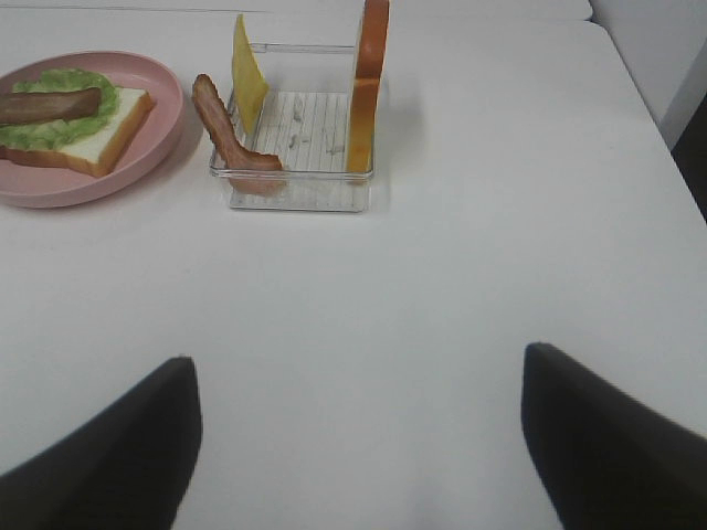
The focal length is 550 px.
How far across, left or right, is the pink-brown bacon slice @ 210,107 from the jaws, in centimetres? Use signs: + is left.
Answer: 10.6
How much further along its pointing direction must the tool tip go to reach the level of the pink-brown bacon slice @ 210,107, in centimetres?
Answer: 35.2
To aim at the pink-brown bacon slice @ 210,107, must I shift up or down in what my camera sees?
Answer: up
